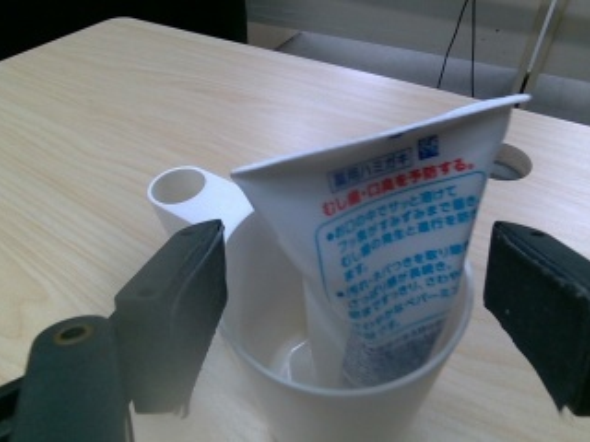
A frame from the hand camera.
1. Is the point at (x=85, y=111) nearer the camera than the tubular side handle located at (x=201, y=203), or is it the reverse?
The tubular side handle located at (x=201, y=203)
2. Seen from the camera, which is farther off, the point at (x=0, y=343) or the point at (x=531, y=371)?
The point at (x=0, y=343)
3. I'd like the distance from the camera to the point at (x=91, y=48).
19.8 inches
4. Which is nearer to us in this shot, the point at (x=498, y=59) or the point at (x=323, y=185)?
The point at (x=323, y=185)
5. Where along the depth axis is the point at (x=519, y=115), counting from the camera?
13.5 inches
